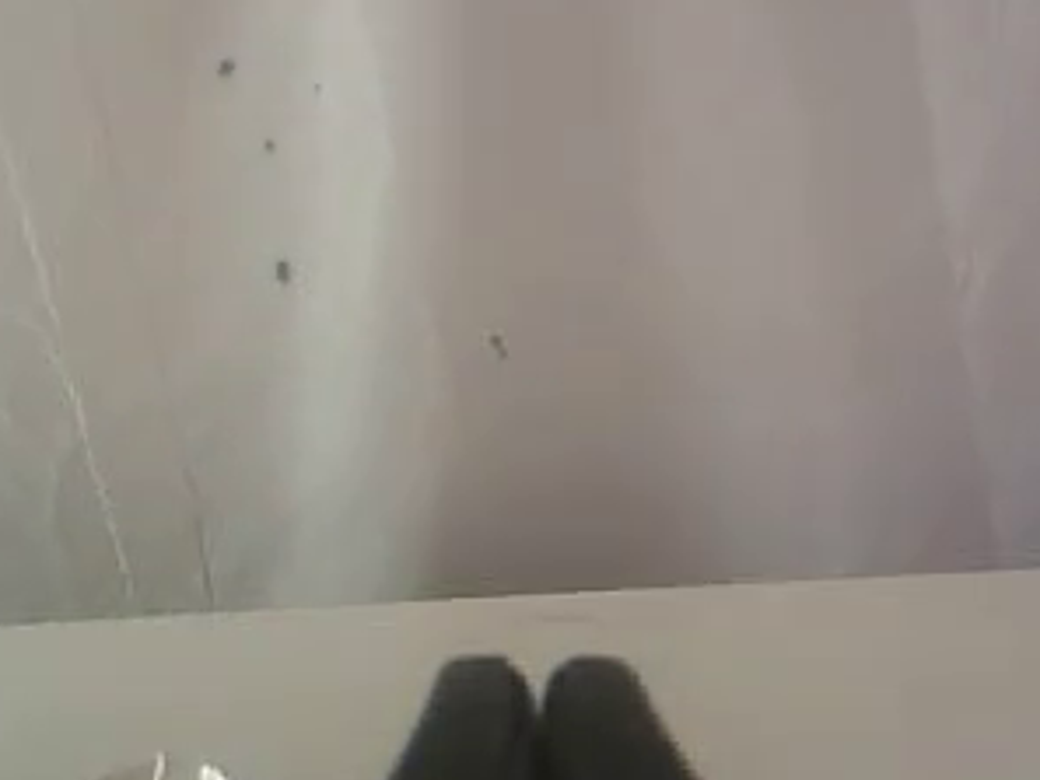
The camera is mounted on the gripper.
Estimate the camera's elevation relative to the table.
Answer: 301 millimeters
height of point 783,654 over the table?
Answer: 0 millimeters
